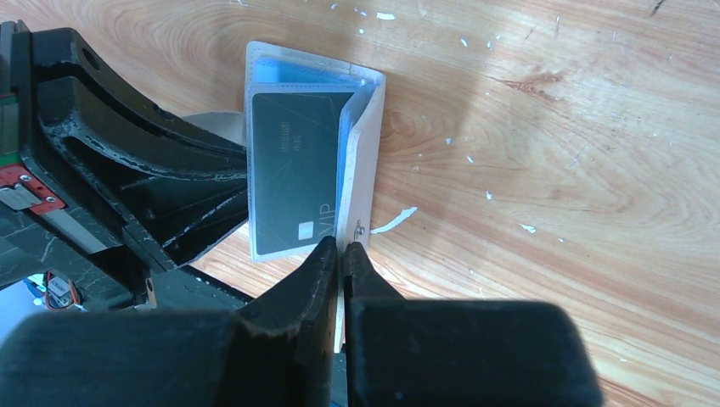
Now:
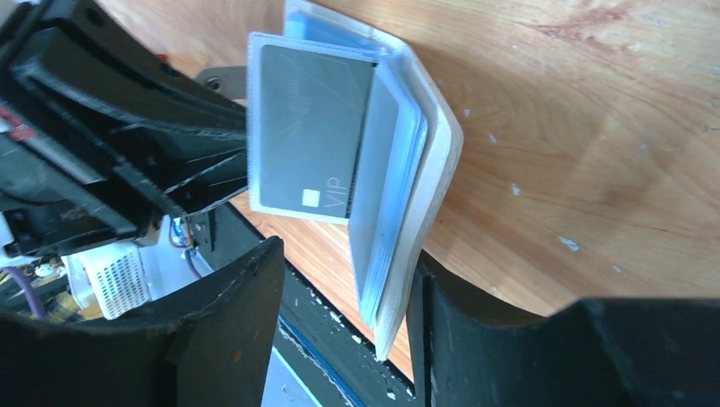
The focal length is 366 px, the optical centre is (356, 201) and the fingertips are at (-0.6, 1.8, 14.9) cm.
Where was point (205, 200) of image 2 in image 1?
[196, 247]
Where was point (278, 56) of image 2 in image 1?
[270, 101]
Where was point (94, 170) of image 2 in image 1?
[113, 236]
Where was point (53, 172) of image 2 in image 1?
[61, 248]
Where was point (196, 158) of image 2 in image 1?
[190, 203]
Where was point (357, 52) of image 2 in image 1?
[341, 86]
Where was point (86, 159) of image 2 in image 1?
[106, 225]
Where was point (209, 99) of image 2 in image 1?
[207, 140]
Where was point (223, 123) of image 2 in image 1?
[231, 164]
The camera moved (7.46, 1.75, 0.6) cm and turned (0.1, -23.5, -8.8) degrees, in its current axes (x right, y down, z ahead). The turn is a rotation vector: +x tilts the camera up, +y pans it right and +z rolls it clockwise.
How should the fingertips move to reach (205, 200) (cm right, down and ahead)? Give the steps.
In image 1: (196, 247)
Lens distortion: small
With the camera's turn undone = (196, 247) rotated by (-0.1, 23.5, 8.8) degrees = (350, 232)
Shift in x = 350 - 205 = 145 px
Pixels from centre = 350 - 356 = -6 px
Depth = (focal length * move right - pixels from centre * move ahead) / shift = (366 * 7.46 - (-6) * 0.6) / 145 = (2730.36 - (-3.6)) / 145 = 2733.96 / 145 = 18.9 cm
Right of the camera = (x - centre x) * depth / focal length = (205 - 356) * 18.9 / 366 = -7.8 cm
Down from the camera = (y - centre y) * depth / focal length = (200 - 201) * 18.9 / 366 = -0.1 cm
Offset = (right, down, depth) - fingertips = (-7.8, -0.1, 18.9) - (-0.6, 1.8, 14.9) = (-7.2, -1.9, 4.0) cm
Between the fingers? no
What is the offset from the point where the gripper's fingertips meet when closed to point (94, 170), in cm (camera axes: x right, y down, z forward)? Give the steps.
In image 1: (113, 236)
Lens distortion: small
With the camera's turn undone = (113, 236) rotated by (-0.1, 23.5, 8.8) degrees = (288, 210)
Shift in x = 288 - 94 = 194 px
Pixels from centre = 288 - 356 = -68 px
Depth = (focal length * move right - pixels from centre * move ahead) / shift = (366 * 7.46 - (-68) * 0.6) / 194 = (2730.36 - (-40.8)) / 194 = 2771.16 / 194 = 14.3 cm
Right of the camera: about -10.4 cm
Down from the camera: about -1.2 cm
Offset = (right, down, depth) - fingertips = (-10.4, -1.2, 14.3) - (-0.6, 1.8, 14.9) = (-9.8, -3.0, -0.6) cm
Between the fingers? no
